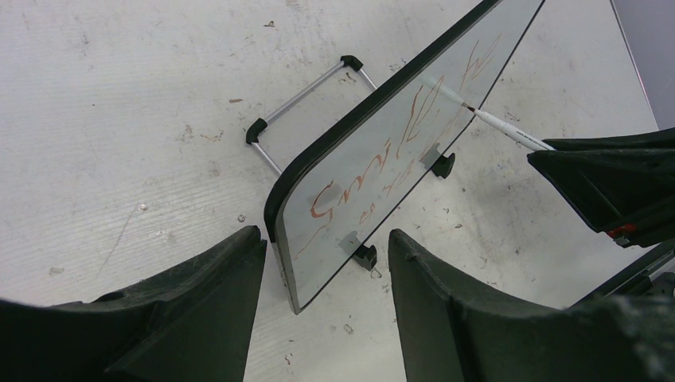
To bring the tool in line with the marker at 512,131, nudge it right.
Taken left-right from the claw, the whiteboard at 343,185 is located 8 millimetres right.
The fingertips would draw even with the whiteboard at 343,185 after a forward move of 23 millimetres.
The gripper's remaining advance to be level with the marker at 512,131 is 153 millimetres.
